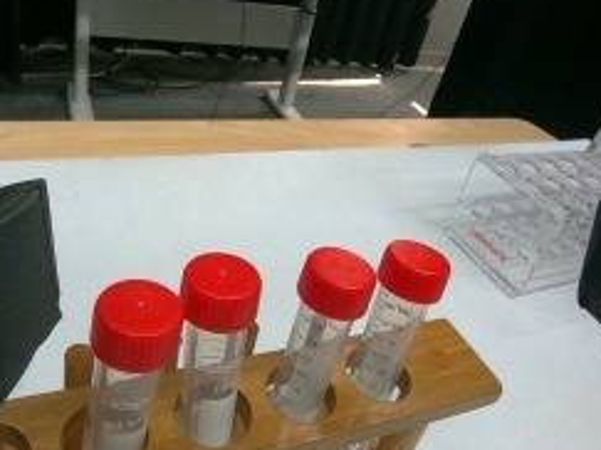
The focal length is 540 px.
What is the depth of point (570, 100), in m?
1.325
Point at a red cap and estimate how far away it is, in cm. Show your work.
Position in the image: (137, 310)
Edges: (129, 372), (144, 279)
Size in the image = √((144 - 129)² + (372 - 279)²) = 94 px
Real size ≈ 2.2 cm
Depth = focal length · real size / size in the image = 540 · 2.2 / 94 = 12.6 cm
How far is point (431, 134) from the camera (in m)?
0.646
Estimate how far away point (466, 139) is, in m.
0.652
